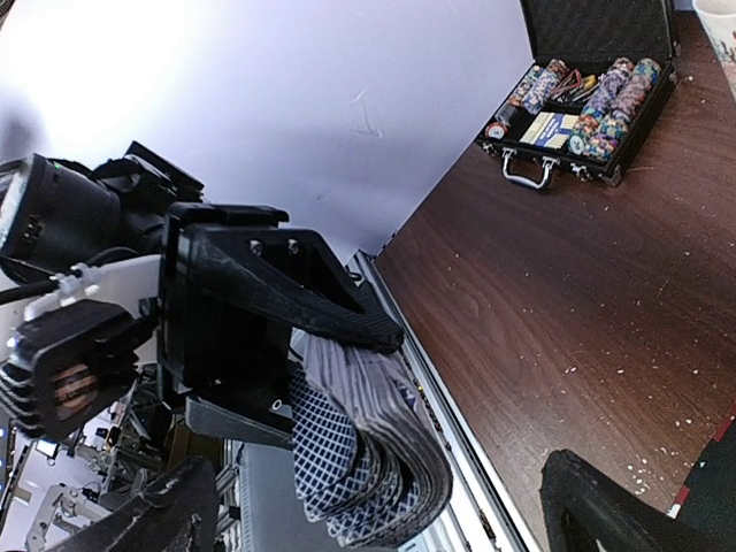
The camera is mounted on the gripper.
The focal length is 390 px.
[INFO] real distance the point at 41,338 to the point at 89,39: 76.6 cm
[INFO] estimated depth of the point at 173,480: 7.5 cm
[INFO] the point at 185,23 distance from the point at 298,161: 35.1 cm
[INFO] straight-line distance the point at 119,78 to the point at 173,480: 77.4 cm
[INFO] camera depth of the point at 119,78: 56.5 cm
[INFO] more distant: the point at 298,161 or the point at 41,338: the point at 298,161
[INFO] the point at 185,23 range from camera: 54.9 cm
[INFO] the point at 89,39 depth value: 50.9 cm
